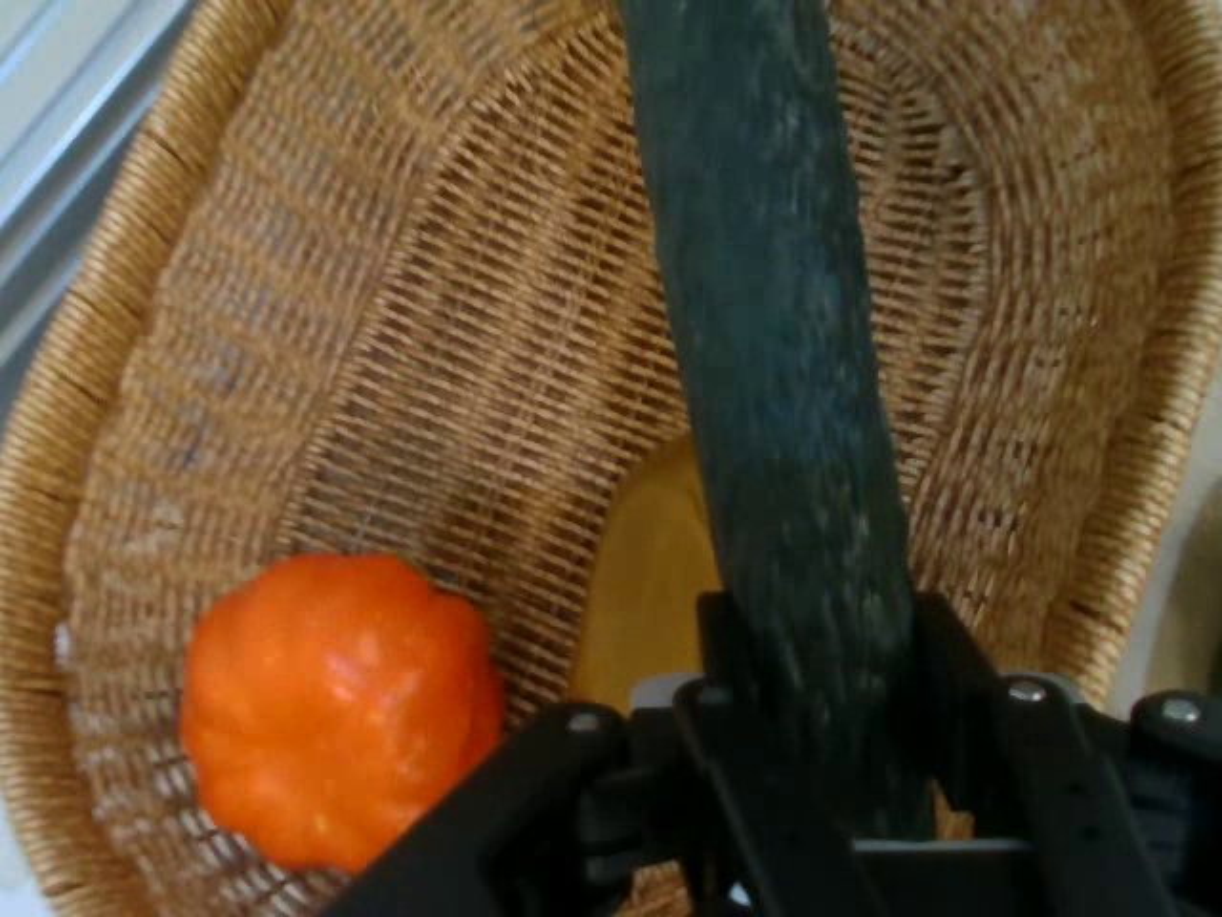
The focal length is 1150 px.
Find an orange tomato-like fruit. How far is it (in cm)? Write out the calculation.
Pixel: (335, 700)
Edges: (207, 811), (449, 592)
Apparent size = √((449 − 207)² + (811 − 592)²) = 326 px
True size ≈ 7.8 cm
Depth = focal length × true size ÷ apparent size = 1150 × 7.8 ÷ 326 = 27.5 cm
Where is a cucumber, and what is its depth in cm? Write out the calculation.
Pixel: (774, 381)
Edges: (696, 431), (882, 401)
Apparent size = √((882 − 696)² + (431 − 401)²) = 188 px
True size ≈ 2.7 cm
Depth = focal length × true size ÷ apparent size = 1150 × 2.7 ÷ 188 = 16.5 cm
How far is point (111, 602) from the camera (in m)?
0.329
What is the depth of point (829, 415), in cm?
15.8
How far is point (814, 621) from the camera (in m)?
0.159
